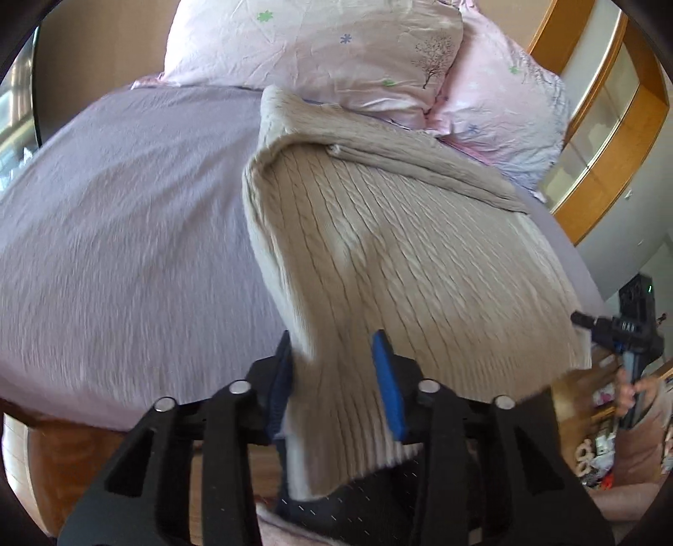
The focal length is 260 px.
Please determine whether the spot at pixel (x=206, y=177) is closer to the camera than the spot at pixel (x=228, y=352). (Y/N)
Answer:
N.
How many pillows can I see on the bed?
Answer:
There are two pillows on the bed.
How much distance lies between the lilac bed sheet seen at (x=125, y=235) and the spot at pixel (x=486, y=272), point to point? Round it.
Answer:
28 cm.
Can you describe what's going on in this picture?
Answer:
A black gripper with blue-lined fingers is in front of a bed covered with a greyish-purple sheet, where a beige cable-knit blanket is spread out and hangs over the edge. Pale pillows with small printed designs lie at the far end. On the right, a person's hand is holding another black device.
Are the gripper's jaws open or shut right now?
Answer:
They are open.
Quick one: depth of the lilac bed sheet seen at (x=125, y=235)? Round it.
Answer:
12 cm.
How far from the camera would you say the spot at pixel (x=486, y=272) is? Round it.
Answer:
21 cm.
